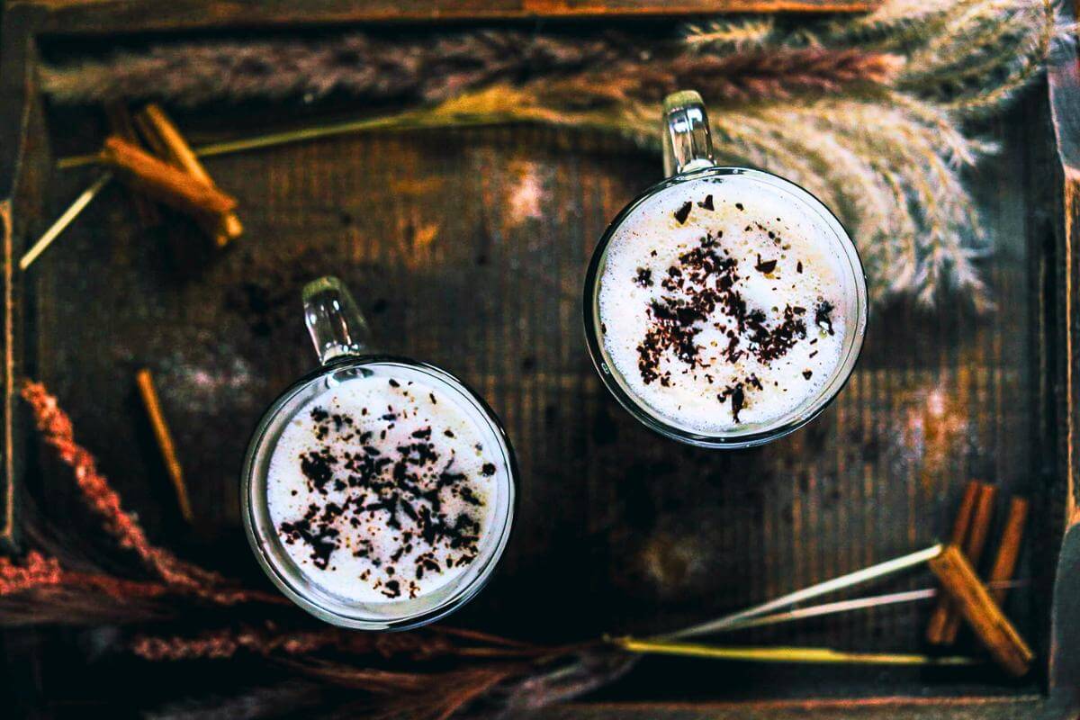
Question: Answer this for the image: the glass mug located at 677,188 closer to the camera than the point at 634,486?
Options: Yes | No
Answer: Yes

Question: Range to the white foamy drink located at 722,304?
Options: 31 inches | 7 inches | 14 inches
Answer: 14 inches

Question: Guess how far the light colored straw located at 792,654 is from the lens.
Options: 9 inches | 49 inches | 28 inches | 16 inches
Answer: 16 inches

Question: What's the distance between the dried flower sprig located at 121,517 and the light colored straw located at 792,654?
Options: 10 inches | 20 inches
Answer: 10 inches

Question: Report the depth value at the bundle of cinnamon stick located at 970,584.
Options: 8 inches | 16 inches
Answer: 16 inches

Question: camera to the dried flower sprig located at 121,517 distance pls
Options: 33 inches | 8 inches | 4 inches | 16 inches
Answer: 16 inches

Question: The point at 279,488 is how far from the camera?
Options: 31 inches | 14 inches
Answer: 14 inches

